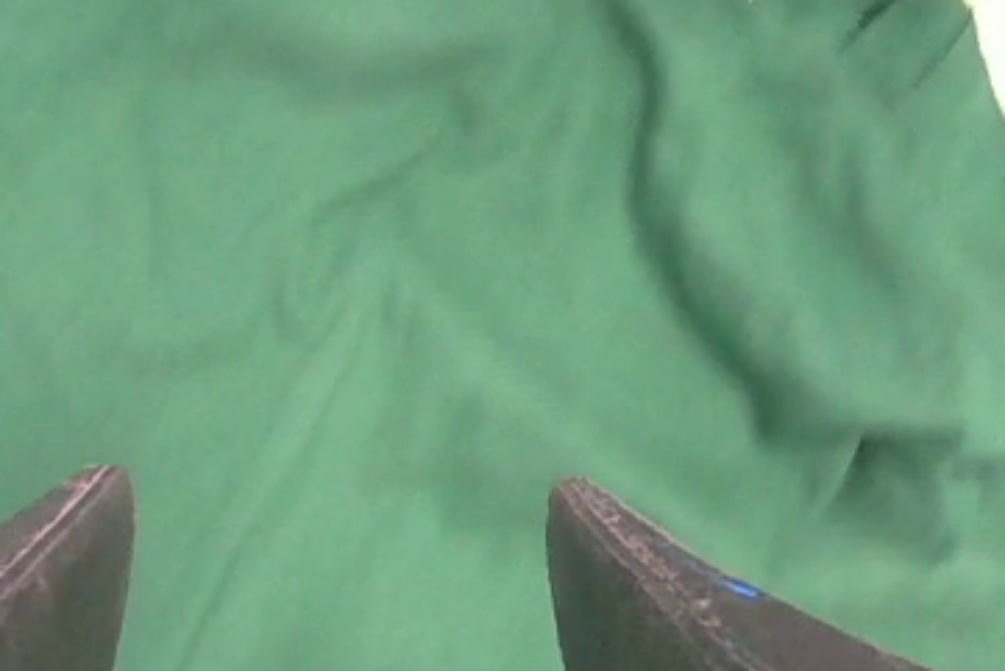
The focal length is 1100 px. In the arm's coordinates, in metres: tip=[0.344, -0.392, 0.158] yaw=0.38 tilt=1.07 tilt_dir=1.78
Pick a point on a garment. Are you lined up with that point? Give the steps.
Garment: pixel (246, 96)
Spot straight below the gripper: (183, 517)
Error right in the picture: about 0.012 m
Error up in the picture: about 0.109 m
Picture right, in the arm's axes = (cos(yaw), sin(yaw)) = (cos(0.38), sin(0.38)) = (0.929, 0.371)
Picture up, in the arm's axes = (-sin(yaw), cos(yaw)) = (-0.371, 0.929)
Move = error right * picture right + error up * picture up = 0.012 * (0.929, 0.371) + 0.109 * (-0.371, 0.929) = (-0.029, 0.106) m
Goal = tip + move = (0.344, -0.392) + (-0.029, 0.106) = (0.315, -0.286) m
Length of the move = sqrt((-0.029)^2 + 0.106^2) = 0.110 m
Lined up (within 0.02 m)? 0.110 >= 0.02, so no
